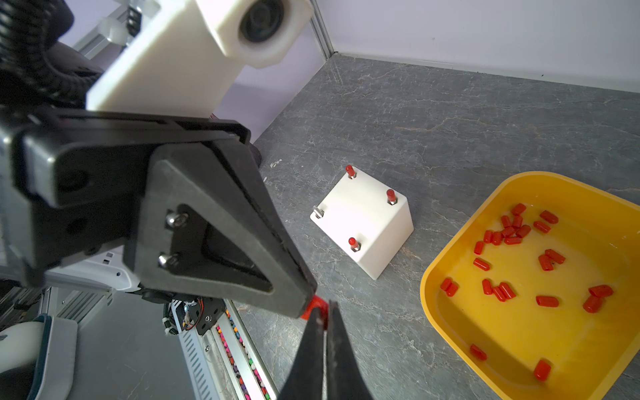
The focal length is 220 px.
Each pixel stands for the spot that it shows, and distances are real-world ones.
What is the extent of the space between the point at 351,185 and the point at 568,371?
319mm

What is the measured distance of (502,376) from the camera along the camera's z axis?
26.6cm

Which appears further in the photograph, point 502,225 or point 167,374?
point 167,374

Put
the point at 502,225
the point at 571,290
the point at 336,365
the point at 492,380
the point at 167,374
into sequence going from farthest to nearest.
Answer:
the point at 167,374, the point at 502,225, the point at 571,290, the point at 492,380, the point at 336,365

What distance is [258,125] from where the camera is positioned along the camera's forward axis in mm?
754

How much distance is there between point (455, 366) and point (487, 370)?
1.35 inches

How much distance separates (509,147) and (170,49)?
1.630ft

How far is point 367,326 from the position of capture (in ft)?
1.15

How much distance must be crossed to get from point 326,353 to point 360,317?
32.9 centimetres

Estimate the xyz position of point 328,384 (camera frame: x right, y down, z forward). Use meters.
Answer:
(0.002, 0.048, 0.060)

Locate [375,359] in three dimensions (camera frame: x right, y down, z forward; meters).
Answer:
(0.078, 0.225, 0.328)

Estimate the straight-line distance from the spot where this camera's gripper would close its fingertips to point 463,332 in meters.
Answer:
0.30

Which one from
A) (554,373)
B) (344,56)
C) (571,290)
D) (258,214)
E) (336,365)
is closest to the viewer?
(336,365)

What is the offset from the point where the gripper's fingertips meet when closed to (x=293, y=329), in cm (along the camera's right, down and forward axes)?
(-5.1, 17.2, 30.0)

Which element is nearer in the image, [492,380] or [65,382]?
[492,380]

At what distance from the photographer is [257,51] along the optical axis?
7.3 cm

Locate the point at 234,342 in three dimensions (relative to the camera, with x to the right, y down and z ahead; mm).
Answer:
(-169, 265, 431)

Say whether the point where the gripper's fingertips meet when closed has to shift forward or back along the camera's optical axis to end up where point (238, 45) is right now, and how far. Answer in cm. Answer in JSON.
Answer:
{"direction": "back", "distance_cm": 2.7}

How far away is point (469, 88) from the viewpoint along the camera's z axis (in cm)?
48.8

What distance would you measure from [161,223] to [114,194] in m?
0.02

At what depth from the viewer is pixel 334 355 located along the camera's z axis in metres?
0.07

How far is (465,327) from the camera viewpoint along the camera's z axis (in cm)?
30.2

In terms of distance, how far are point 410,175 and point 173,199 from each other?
0.43 meters

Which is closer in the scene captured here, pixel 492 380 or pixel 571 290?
pixel 492 380

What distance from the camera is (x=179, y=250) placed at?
89mm

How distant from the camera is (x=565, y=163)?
34.8cm

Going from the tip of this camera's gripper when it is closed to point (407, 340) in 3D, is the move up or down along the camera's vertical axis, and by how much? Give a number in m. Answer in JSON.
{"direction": "down", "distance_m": 0.145}
